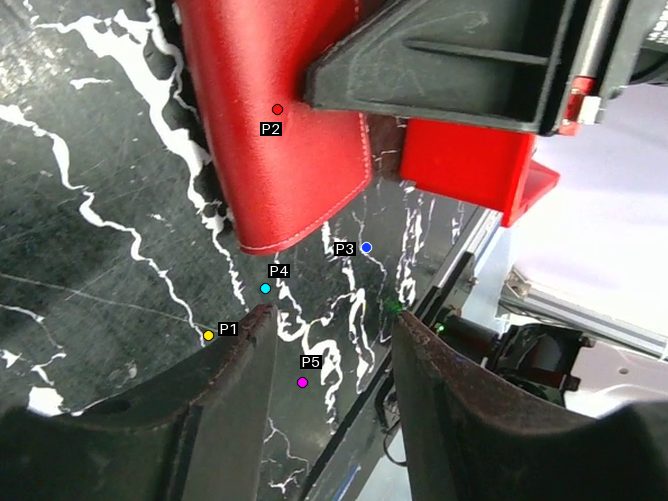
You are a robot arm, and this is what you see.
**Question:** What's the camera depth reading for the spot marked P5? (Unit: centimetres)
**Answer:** ~30.4 cm

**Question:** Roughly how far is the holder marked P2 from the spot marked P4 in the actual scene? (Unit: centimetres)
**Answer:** ~10.0 cm

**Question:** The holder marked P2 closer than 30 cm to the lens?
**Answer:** yes

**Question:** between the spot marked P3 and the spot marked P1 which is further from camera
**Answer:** the spot marked P3

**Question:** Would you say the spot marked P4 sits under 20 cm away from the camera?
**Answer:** no

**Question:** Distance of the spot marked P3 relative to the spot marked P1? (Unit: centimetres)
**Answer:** ~13.4 cm

